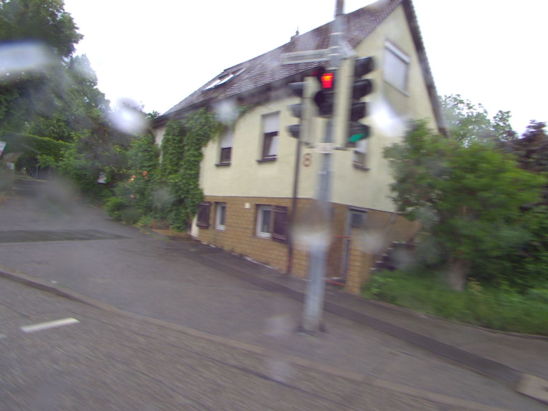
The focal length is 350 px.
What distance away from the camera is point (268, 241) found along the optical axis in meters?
8.69

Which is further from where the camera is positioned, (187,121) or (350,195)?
(187,121)

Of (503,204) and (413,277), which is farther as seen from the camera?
(413,277)

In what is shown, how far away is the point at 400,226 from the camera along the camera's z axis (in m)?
10.4

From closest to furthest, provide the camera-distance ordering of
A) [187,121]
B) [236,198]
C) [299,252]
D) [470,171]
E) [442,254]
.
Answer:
1. [470,171]
2. [299,252]
3. [442,254]
4. [236,198]
5. [187,121]

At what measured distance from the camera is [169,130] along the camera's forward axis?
13.0 metres

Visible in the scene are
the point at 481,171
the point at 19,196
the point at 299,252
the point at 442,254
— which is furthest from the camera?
the point at 19,196

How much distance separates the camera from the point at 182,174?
462 inches

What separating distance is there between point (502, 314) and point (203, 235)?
8035 mm

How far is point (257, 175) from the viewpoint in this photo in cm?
926

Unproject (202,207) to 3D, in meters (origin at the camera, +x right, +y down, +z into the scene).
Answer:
(-2.25, 0.06, 11.08)

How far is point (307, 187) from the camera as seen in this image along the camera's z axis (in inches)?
308

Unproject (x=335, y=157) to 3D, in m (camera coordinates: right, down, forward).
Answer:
(1.47, -1.10, 8.30)

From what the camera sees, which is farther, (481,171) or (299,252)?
(299,252)

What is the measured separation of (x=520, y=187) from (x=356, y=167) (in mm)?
3706

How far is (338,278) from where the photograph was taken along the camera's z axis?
327 inches

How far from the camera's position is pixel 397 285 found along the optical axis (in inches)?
266

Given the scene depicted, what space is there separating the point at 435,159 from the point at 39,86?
2085 centimetres

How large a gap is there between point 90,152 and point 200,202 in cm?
1011

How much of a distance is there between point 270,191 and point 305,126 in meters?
4.40

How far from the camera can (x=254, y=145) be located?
372 inches

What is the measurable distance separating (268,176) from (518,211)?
547 cm

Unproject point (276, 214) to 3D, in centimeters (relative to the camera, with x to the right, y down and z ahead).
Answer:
(6, 22, 840)
